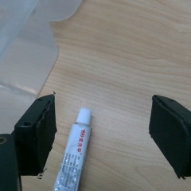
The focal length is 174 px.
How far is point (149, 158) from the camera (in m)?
0.176
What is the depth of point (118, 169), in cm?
17.4
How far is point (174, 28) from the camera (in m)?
0.228
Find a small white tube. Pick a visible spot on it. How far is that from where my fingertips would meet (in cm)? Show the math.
Where the fingertips would meet: pixel (101, 105), depth ≈ 11.2 cm
Small white tube: pixel (74, 158), depth ≈ 16.4 cm
Forward = object depth - fingertip depth = 16.4 - 11.2 = 5.2 cm
Right of the fingertips ≈ -2.2 cm
Down from the fingertips ≈ 5.4 cm
Straight-line distance = √(forward² + right² + down²) = √(5.2² + (-2.2)² + 5.4²) = 7.8 cm
